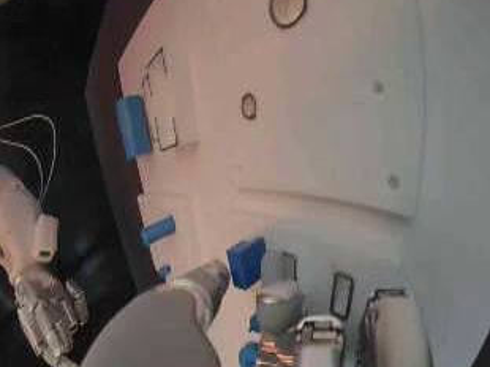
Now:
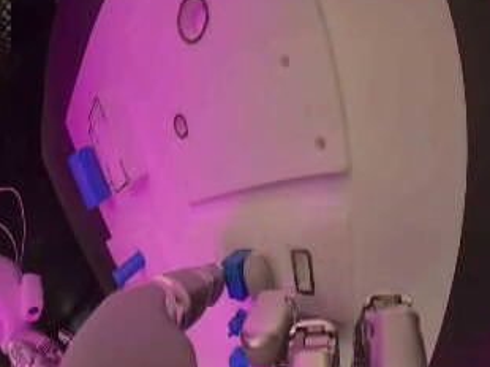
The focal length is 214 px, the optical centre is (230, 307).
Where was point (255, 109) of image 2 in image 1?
[335, 121]
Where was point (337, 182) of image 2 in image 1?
[398, 225]
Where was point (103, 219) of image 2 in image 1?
[139, 173]
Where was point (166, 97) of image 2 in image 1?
[239, 72]
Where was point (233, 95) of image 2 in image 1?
[314, 97]
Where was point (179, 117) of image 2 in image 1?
[249, 97]
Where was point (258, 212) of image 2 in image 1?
[311, 223]
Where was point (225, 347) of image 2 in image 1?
[237, 339]
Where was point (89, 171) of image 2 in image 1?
[135, 121]
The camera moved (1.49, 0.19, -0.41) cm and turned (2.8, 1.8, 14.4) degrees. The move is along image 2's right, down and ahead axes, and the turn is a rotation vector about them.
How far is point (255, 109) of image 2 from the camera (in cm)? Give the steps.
Match in image 1: (335, 121)
Lens distortion: too large to triangulate
Depth by eye ≈ 8.2 cm
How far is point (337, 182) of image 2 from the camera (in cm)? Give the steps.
Match in image 1: (398, 225)
Lens distortion: too large to triangulate
Depth by eye ≈ 8.2 cm
